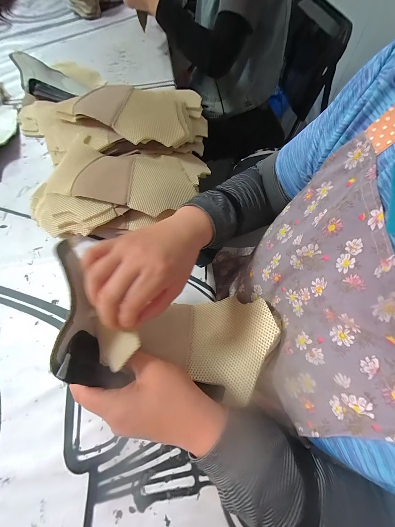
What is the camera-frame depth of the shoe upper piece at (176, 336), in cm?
24.6
